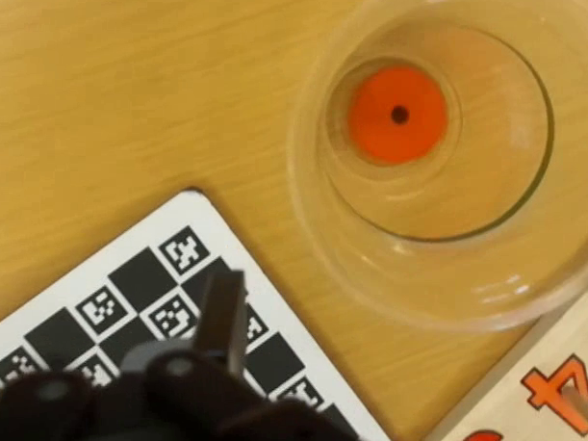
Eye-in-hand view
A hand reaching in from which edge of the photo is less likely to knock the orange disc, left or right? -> Left.
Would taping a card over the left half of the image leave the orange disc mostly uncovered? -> Yes.
